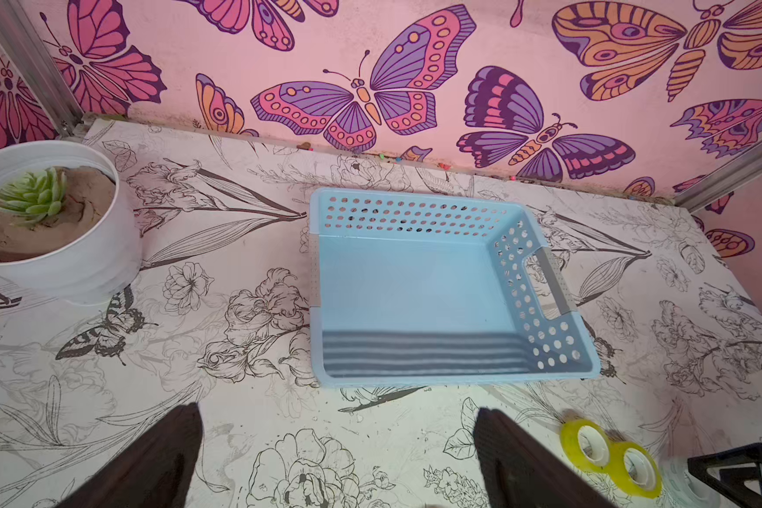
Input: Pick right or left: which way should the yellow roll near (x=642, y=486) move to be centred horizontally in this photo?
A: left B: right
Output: A
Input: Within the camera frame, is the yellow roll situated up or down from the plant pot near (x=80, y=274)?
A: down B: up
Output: A
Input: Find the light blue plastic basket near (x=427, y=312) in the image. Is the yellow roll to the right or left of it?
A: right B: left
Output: A
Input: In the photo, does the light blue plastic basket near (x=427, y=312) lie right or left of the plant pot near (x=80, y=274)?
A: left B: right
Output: B
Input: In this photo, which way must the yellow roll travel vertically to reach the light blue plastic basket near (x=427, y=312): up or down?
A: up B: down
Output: A
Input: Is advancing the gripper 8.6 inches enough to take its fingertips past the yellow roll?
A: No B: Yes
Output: B
